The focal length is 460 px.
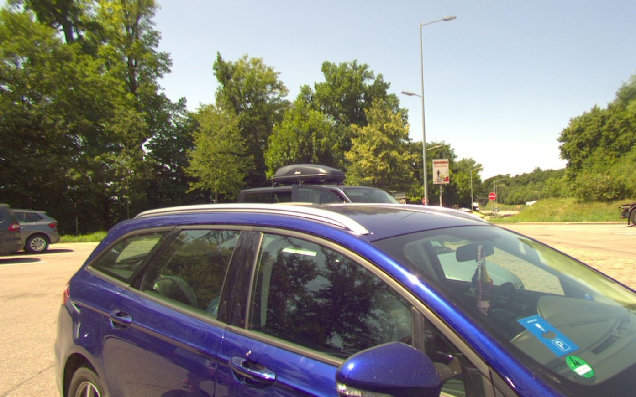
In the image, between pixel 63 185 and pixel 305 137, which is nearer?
pixel 63 185

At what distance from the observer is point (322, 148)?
35.1m

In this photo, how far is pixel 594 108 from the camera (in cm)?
4567

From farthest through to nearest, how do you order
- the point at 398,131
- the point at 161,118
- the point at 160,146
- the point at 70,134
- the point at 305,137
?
the point at 161,118 > the point at 160,146 > the point at 305,137 > the point at 70,134 > the point at 398,131

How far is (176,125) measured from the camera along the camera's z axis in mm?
40652

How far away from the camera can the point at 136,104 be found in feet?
119

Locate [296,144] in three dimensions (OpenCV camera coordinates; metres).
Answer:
(-1.53, -3.98, 34.85)

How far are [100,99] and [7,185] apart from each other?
24.4ft

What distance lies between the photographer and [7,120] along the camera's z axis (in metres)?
23.7

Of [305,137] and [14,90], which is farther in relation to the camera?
[305,137]

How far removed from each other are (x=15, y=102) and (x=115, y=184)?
7241 mm

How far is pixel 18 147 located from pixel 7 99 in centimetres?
431

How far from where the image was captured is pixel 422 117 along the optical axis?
1054 inches

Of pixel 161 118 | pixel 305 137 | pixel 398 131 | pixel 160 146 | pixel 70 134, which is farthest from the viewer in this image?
pixel 161 118

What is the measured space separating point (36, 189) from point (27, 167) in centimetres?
611

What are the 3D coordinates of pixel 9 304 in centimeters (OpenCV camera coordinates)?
(-489, 166, 771)

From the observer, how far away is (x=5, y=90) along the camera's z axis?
2644 cm

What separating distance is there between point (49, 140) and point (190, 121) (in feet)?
47.0

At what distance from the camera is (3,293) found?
8.85m

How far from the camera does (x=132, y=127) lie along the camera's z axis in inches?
1169

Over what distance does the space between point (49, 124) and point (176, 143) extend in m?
14.4

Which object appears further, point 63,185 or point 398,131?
point 63,185

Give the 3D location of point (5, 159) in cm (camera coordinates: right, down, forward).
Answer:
(-1697, -207, 2646)
